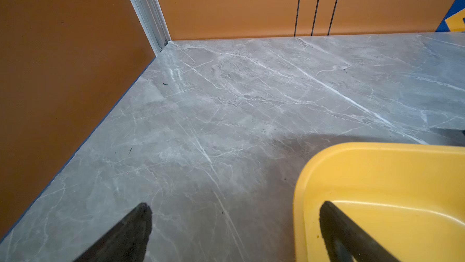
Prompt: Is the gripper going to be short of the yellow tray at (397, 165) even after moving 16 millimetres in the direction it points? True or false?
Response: true

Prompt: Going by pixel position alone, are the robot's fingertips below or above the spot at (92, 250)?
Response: above

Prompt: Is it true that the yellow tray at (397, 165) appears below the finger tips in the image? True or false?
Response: false

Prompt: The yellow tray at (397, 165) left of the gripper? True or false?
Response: false

